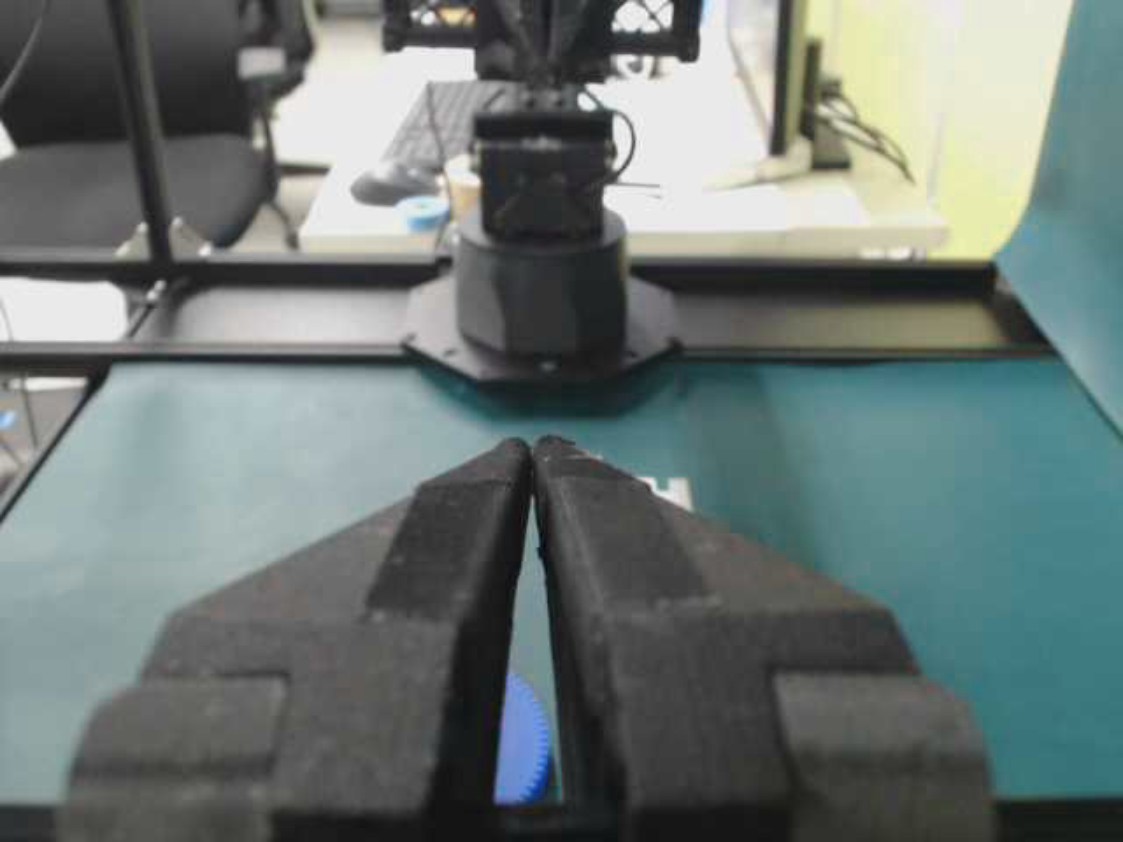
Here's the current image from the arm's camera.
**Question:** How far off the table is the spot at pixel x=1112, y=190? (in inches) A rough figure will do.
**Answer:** ~4 inches

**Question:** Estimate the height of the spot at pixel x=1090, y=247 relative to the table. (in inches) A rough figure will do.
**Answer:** ~3 inches

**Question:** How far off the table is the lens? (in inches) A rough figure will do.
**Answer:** ~12 inches

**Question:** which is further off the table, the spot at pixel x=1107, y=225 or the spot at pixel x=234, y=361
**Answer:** the spot at pixel x=1107, y=225

